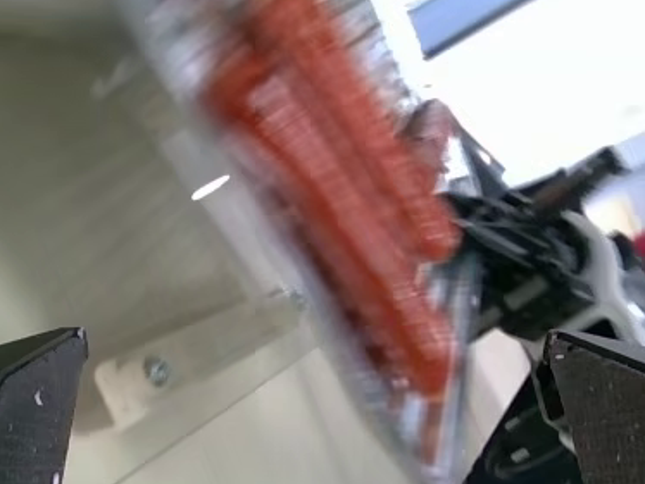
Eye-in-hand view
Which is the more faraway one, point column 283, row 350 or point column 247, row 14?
point column 283, row 350
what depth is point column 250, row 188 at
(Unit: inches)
about 6.4 inches
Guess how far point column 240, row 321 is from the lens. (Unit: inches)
about 10.6 inches
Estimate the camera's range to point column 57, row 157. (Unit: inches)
about 9.3 inches
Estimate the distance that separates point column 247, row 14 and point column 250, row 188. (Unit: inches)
about 1.6 inches
